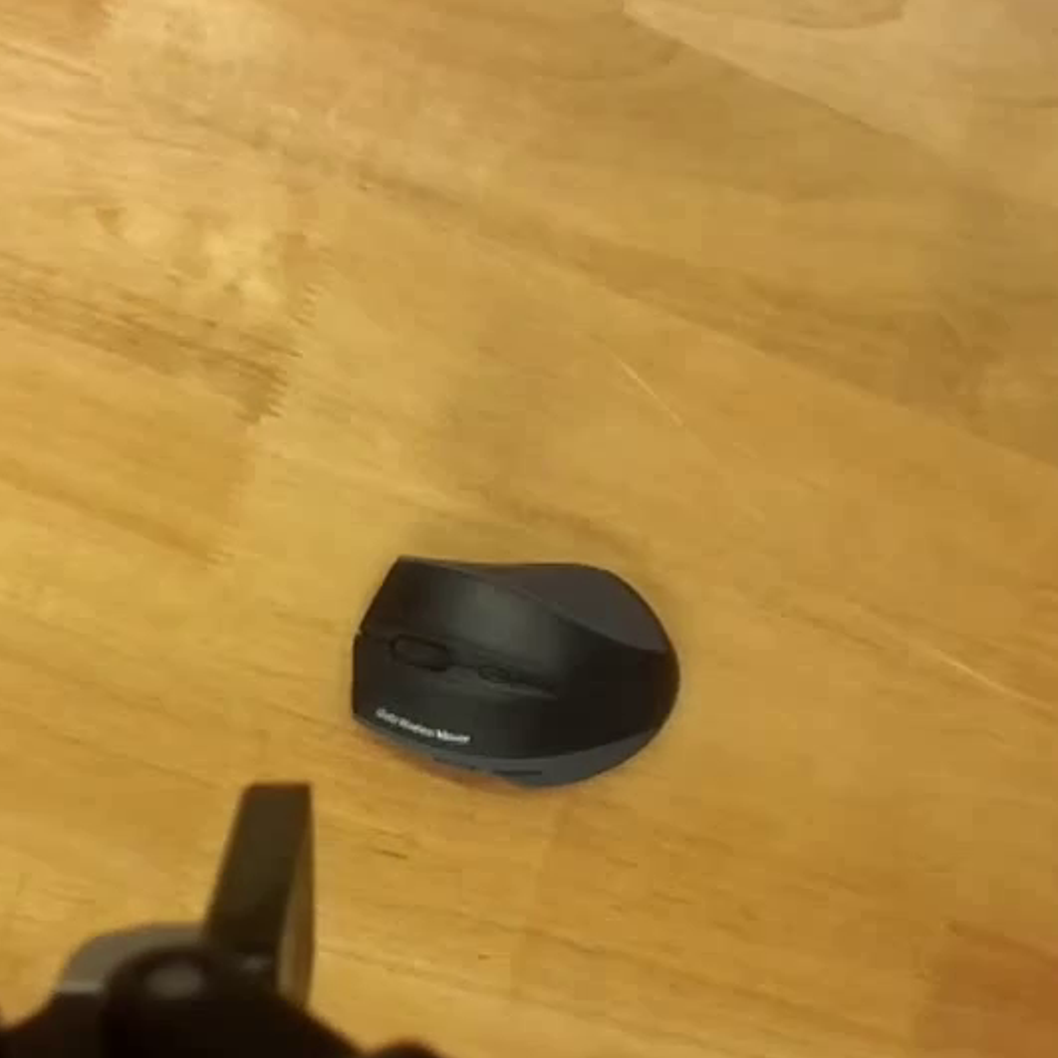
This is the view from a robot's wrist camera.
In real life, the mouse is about 4.1 inches long.
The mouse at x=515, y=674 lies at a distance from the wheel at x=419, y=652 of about 1.2 inches.
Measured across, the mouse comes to 2.6 inches.
